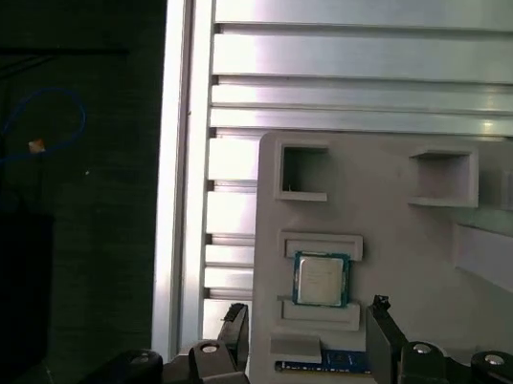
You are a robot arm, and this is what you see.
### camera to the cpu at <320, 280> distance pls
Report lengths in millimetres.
260

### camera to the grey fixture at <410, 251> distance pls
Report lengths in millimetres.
272

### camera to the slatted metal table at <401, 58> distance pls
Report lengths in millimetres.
285

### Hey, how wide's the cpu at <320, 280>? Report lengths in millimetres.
38

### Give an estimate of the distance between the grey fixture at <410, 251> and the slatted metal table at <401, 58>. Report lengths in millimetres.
143

